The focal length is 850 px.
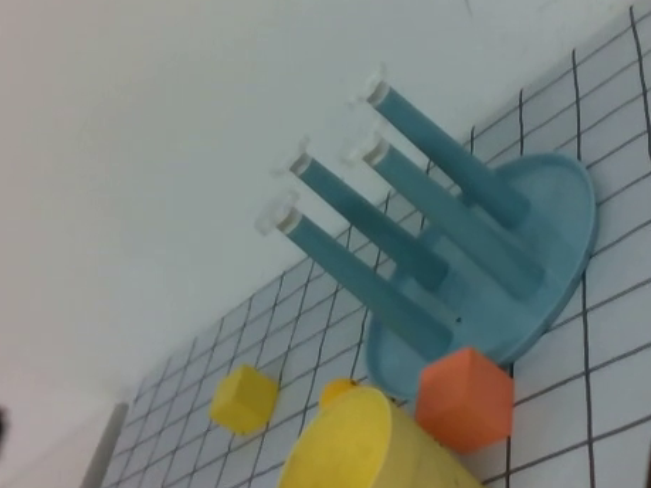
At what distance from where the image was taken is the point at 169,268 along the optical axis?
0.744 metres

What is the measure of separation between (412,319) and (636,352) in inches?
4.99

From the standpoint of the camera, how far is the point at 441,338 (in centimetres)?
45.5

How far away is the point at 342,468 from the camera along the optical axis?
0.373 meters

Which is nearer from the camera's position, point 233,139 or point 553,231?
point 553,231

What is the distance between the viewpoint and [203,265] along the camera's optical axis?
73.5 centimetres

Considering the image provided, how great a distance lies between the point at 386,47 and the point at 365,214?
14.6 centimetres

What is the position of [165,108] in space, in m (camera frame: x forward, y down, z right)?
(0.633, -0.099, -0.117)

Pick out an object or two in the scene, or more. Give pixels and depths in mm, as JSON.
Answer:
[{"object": "stand", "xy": [546, 222], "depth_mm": 452}]

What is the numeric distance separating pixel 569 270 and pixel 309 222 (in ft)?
0.426

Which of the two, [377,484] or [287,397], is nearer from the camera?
[377,484]

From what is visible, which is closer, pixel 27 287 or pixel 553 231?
pixel 553 231

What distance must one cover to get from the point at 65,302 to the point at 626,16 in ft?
1.761

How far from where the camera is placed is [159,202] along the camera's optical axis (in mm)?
696

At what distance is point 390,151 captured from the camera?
1.304ft

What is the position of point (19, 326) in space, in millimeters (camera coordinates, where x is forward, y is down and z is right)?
(827, 79, -289)

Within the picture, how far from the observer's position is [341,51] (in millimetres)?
580

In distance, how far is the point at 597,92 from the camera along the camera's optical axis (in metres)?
0.497
